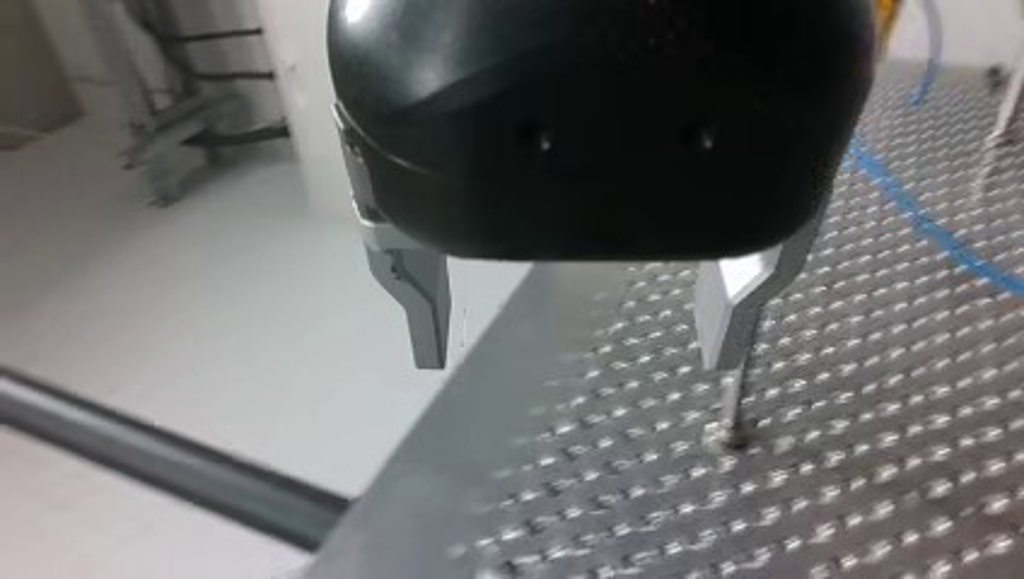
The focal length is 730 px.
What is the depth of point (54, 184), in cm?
204.4
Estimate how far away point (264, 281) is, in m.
1.632
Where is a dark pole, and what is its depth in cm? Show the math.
Position in the image: (283, 507)
Endpoints: (155, 486), (175, 434)
Size in the image = √((175 − 155)² + (486 − 434)²) = 56 px
Physical size ≈ 2.6 cm
Distance from the camera = focal length × physical size ÷ size in the image = 730 × 2.6 ÷ 56 = 33.9 cm
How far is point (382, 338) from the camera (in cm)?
146.0
